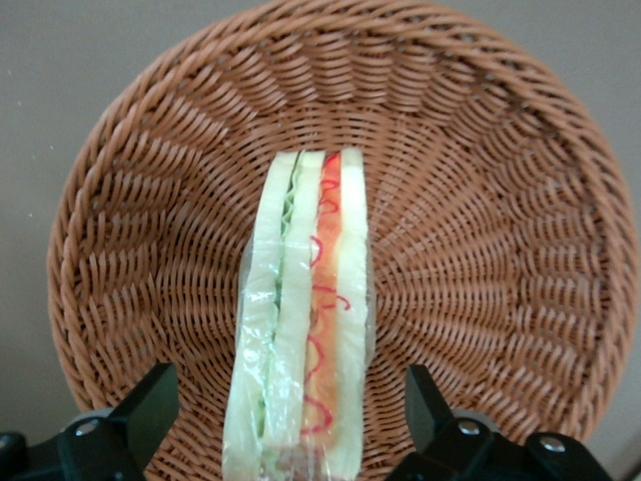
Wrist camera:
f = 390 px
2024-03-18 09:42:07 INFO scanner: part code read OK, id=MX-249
Can you tell how far point (x=314, y=310) is from the camera? Tell me briefly.
Answer:
From the lens, point (x=314, y=310) is about 153 millimetres away.
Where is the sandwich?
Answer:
The sandwich is in the wicker basket.
checking depth order, point (x=493, y=254) or point (x=304, y=41) nearer the camera? Answer in a sentence.
Answer:
Of point (x=493, y=254) and point (x=304, y=41), the one in front from the camera's view is point (x=304, y=41).
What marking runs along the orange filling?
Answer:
A red squiggly line
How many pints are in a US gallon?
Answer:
8 pints
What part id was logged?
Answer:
MX-249
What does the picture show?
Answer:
A plastic-wrapped sandwich lies in a round woven basket on a grey surface, with two black gripper fingers at the bottom edge.
So how far away from us is point (x=524, y=216) in this picture? Tell me briefly.
Answer:
Looking through the camera, point (x=524, y=216) is about 222 millimetres away.
depth from camera for the sandwich at (x=305, y=321)
Answer in a sentence.
Answer:
The camera sees the sandwich at (x=305, y=321) at a depth of 150 millimetres.
